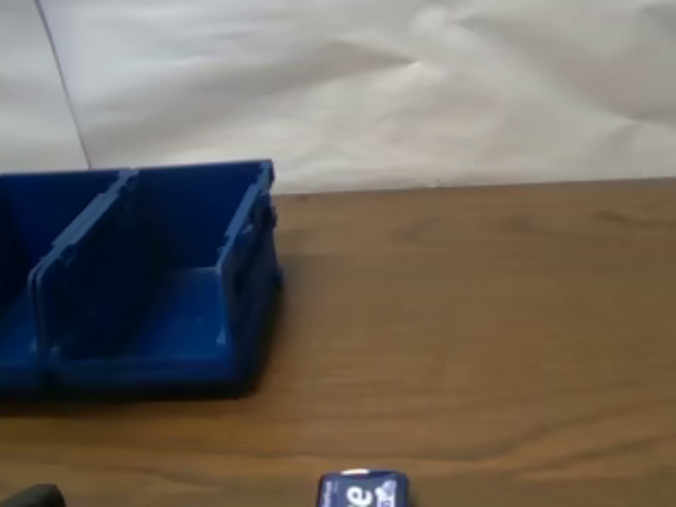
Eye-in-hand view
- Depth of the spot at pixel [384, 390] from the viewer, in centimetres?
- Approx. 37.7 centimetres
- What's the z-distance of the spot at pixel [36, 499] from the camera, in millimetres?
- Approx. 93 millimetres
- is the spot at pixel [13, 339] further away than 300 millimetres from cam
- Yes
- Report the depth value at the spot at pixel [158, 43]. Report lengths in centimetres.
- Approx. 56.2 centimetres
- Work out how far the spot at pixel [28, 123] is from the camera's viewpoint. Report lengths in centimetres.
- Approx. 61.1 centimetres
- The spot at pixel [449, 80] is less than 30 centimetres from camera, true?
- No
